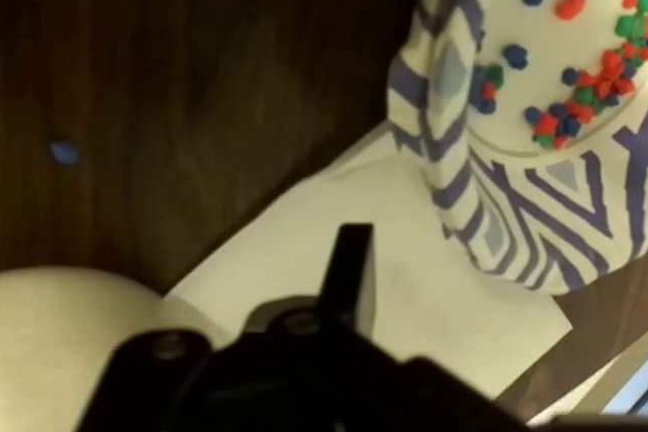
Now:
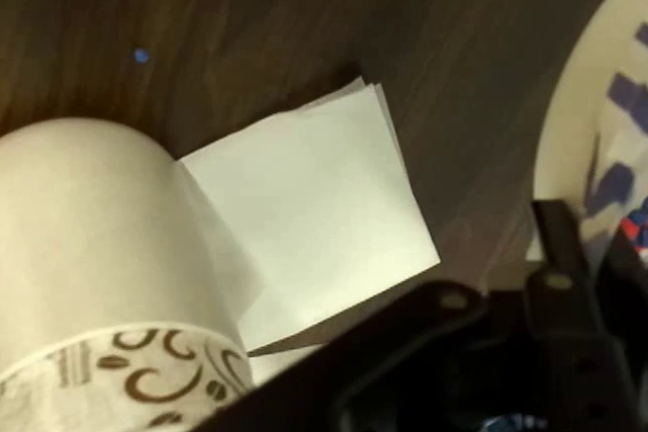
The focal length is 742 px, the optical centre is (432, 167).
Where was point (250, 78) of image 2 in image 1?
[246, 146]
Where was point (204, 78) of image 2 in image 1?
[177, 163]
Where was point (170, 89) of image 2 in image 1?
[128, 193]
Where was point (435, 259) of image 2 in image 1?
[556, 330]
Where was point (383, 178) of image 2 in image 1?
hidden
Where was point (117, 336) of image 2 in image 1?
out of view
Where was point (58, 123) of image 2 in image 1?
out of view
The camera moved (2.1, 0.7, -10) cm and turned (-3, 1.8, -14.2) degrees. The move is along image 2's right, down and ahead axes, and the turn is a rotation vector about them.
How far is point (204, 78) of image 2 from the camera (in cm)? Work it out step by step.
Match in image 1: (177, 163)
Lens distortion: small
Without the rotation = (177, 163) rotated by (3, -1.8, 14.2) degrees = (164, 58)
Shift in x = 164 − 204 = -40 px
Pixels from centre = 164 − 432 = -268 px
Depth = (focal length × move right − pixels from centre × move ahead) ÷ shift = (742 × 2.1 − (-268) × (-10)) ÷ (-40) = (1558.2 − 2680) ÷ (-40) = -1121.8 ÷ (-40) = 28.0 cm
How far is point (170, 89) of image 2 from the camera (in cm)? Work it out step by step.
Match in image 1: (128, 193)
Lens distortion: small
Without the rotation = (128, 193) rotated by (3, -1.8, 14.2) degrees = (108, 75)
Shift in x = 108 − 170 = -62 px
Pixels from centre = 108 − 432 = -324 px
Depth = (focal length × move right − pixels from centre × move ahead) ÷ shift = (742 × 2.1 − (-324) × (-10)) ÷ (-62) = (1558.2 − 3240) ÷ (-62) = -1681.8 ÷ (-62) = 27.1 cm
